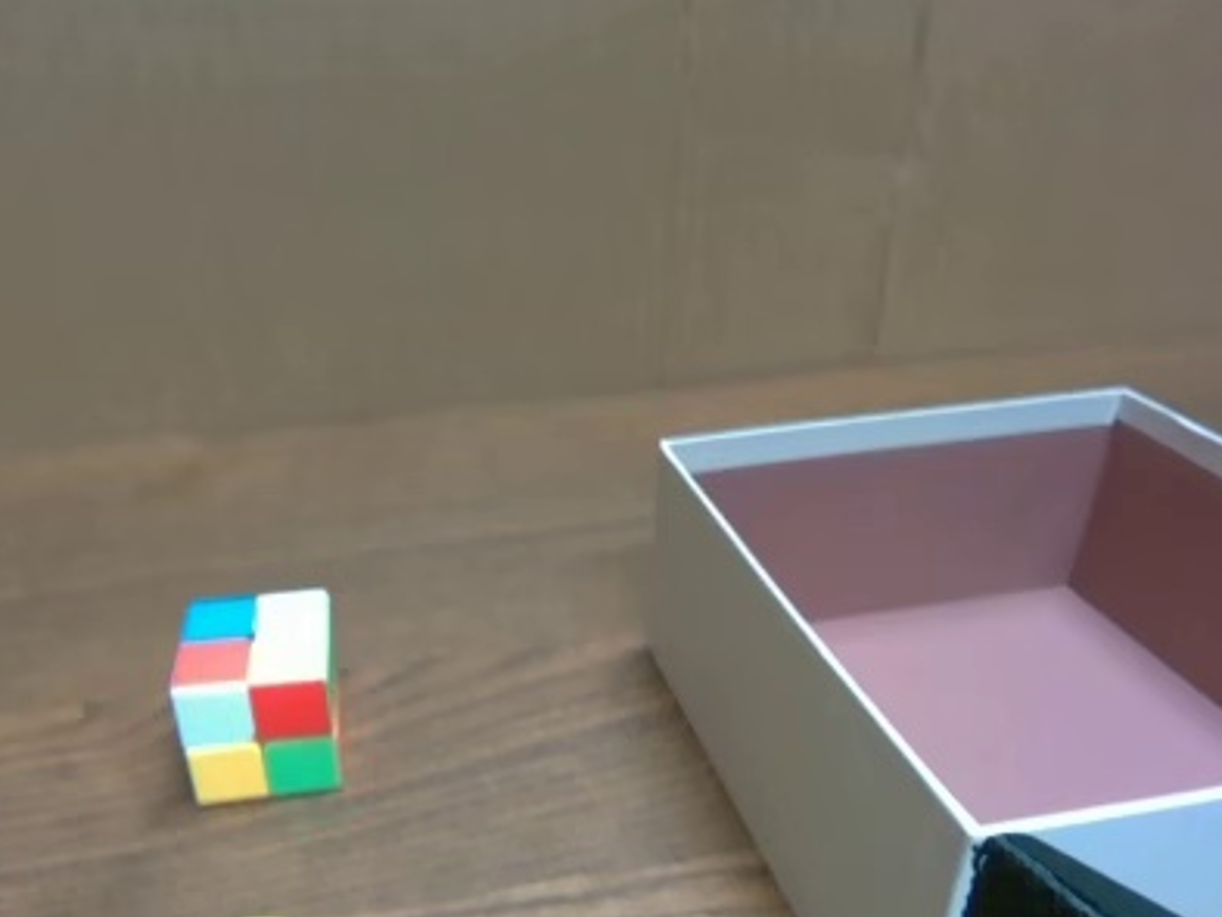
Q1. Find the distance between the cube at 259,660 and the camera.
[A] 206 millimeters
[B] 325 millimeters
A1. [B] 325 millimeters

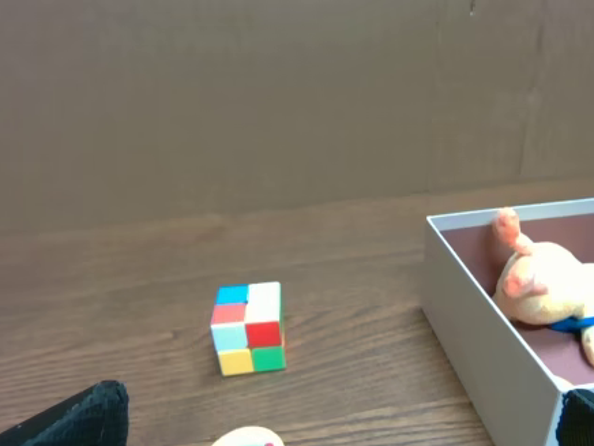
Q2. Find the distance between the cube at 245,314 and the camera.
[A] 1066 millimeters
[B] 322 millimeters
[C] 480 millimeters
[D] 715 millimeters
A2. [B] 322 millimeters

